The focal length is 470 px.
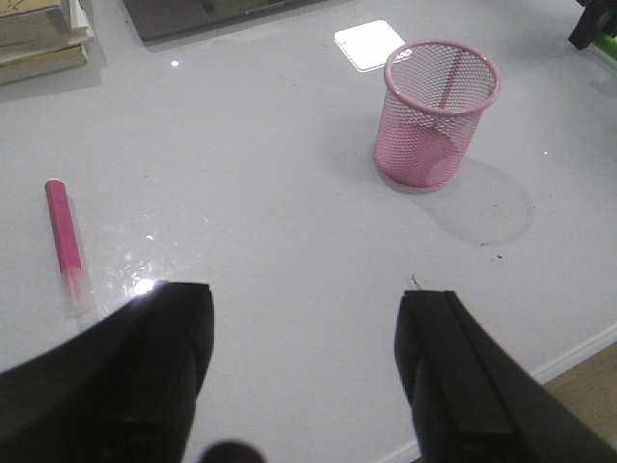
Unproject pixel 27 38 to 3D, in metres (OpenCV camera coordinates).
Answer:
(-0.282, -0.174, 0.481)

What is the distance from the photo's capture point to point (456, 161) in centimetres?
40.0

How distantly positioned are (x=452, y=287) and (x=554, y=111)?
0.243 meters

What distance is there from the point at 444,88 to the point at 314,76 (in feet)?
0.508

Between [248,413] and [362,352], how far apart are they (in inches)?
3.49

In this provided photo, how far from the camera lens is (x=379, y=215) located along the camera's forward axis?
1.347 ft

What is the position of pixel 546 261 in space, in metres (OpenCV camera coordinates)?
(0.191, 0.040, 0.387)

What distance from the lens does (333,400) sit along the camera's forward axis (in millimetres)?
322

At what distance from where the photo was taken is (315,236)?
1.303 feet

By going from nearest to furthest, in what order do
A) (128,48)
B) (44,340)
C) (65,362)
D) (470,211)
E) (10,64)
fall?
(65,362), (44,340), (470,211), (10,64), (128,48)

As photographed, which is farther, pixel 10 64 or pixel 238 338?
pixel 10 64

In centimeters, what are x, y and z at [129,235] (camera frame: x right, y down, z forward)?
(-14.8, 2.0, 39.4)

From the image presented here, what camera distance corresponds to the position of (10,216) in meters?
0.404

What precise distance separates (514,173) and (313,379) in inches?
10.41

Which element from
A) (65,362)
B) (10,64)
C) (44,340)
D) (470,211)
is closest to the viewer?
(65,362)

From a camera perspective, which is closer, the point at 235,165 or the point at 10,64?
the point at 235,165

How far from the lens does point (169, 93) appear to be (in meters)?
0.496

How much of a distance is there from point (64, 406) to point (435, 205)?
37.8 centimetres

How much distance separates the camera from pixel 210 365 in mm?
333

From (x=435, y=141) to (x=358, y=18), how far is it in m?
0.272

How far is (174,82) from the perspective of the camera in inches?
19.93

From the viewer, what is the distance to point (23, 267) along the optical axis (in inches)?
14.79

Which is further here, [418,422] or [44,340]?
[44,340]
